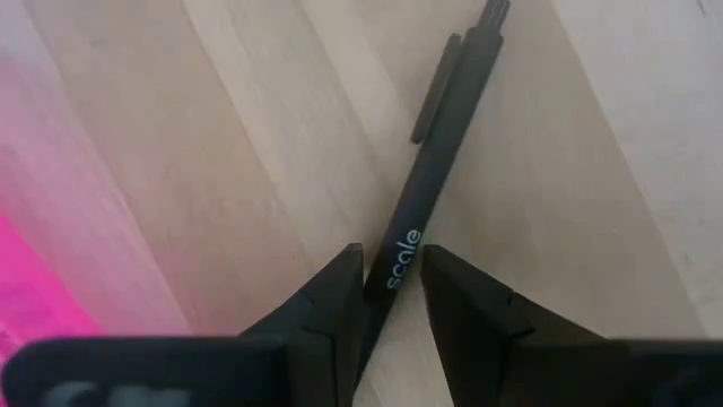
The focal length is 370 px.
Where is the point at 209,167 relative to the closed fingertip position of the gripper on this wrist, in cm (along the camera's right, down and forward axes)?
(-5.6, -2.9, 0.1)

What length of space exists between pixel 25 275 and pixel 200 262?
59 millimetres

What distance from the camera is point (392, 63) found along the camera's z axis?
10.0 centimetres

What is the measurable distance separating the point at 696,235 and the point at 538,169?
0.043 meters

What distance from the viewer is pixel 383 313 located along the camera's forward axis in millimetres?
103

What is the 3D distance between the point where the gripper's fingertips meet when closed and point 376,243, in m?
0.010

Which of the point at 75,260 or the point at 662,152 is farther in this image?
the point at 75,260

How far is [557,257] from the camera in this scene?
0.325ft

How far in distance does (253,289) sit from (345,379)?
0.051m

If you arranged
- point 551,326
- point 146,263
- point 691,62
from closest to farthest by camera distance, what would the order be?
1. point 551,326
2. point 691,62
3. point 146,263

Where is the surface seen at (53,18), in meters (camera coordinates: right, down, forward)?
(-0.095, -0.057, 0.112)

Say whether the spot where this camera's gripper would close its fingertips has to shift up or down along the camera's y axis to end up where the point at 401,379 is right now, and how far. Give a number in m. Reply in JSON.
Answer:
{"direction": "down", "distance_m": 0.034}

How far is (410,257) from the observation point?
0.333 ft

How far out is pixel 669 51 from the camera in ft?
0.300

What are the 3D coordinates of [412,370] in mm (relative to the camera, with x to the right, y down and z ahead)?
(15, 49, 107)

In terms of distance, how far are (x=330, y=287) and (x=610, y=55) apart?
3.59 inches

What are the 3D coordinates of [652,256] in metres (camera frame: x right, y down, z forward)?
(0.077, 0.014, 0.096)

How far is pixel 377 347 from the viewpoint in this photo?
0.108 m

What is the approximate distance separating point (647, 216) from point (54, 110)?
0.176 metres

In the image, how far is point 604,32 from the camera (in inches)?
3.65

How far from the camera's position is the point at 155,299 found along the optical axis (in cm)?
11.6

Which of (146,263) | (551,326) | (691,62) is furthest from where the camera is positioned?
(146,263)

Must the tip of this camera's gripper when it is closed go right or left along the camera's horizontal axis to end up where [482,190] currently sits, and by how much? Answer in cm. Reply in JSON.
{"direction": "right", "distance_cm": 2.3}

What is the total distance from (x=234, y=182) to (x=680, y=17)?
0.411ft

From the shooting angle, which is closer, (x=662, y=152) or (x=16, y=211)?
(x=662, y=152)

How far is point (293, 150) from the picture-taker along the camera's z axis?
0.348ft

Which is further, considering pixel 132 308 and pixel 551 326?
pixel 132 308
